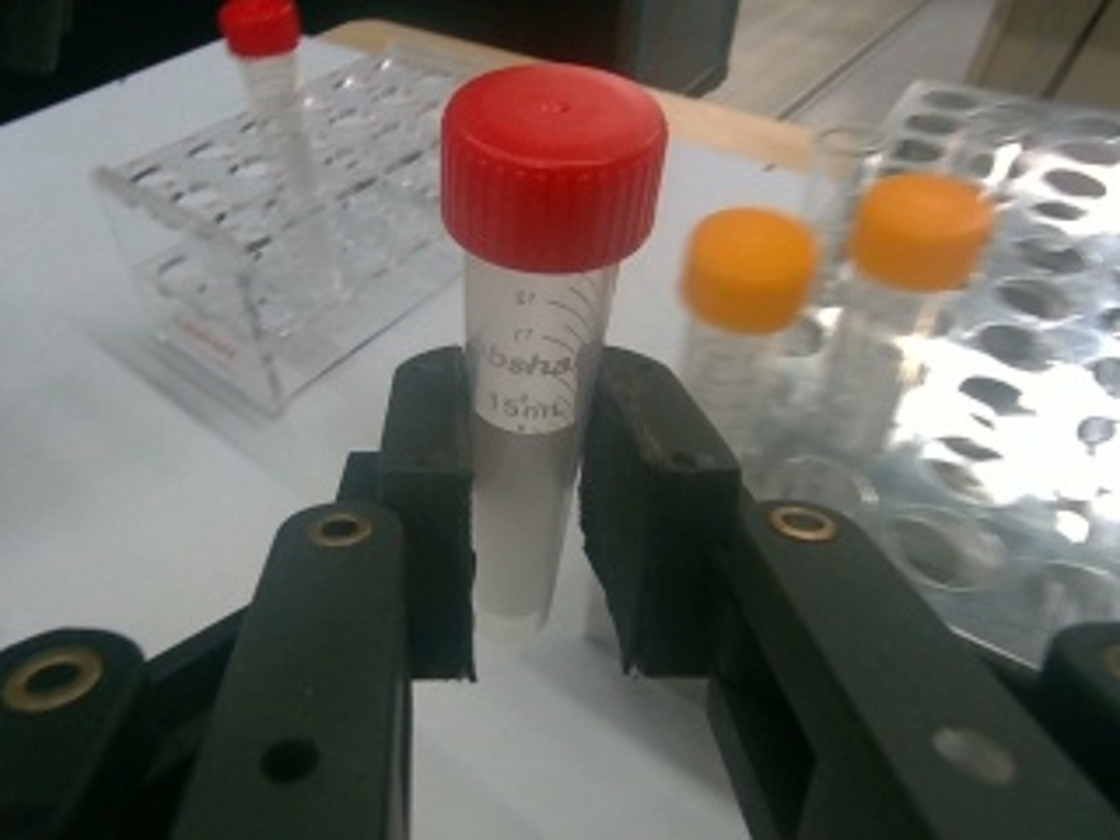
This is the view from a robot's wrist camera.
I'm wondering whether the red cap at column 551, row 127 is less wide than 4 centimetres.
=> yes
